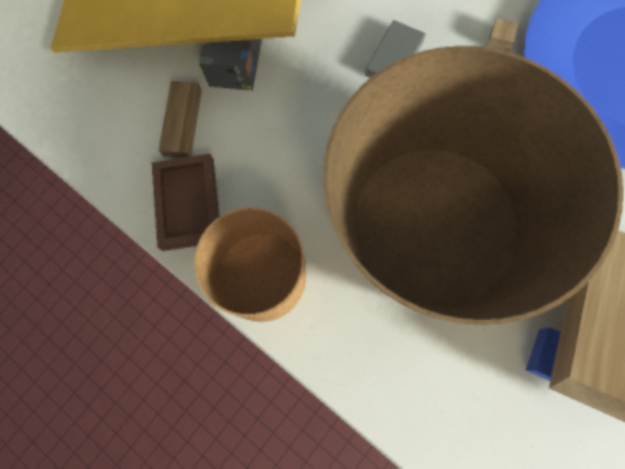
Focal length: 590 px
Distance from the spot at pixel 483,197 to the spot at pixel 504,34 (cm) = 15
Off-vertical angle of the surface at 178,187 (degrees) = 90
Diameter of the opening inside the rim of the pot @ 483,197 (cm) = 18
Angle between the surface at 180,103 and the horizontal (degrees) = 0
